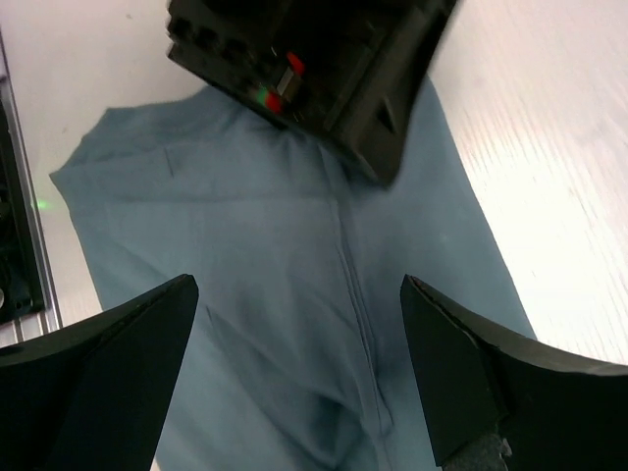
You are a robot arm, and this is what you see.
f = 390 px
point 265,36 depth: 12.0 cm
point 452,79 camera range: 21.8 cm
point 349,274 camera distance: 23.2 cm
point 126,244 to point 69,449 dist: 23.3 cm
point 337,303 camera distance: 23.3 cm
nearer the camera, point 126,244 or point 476,114: point 476,114
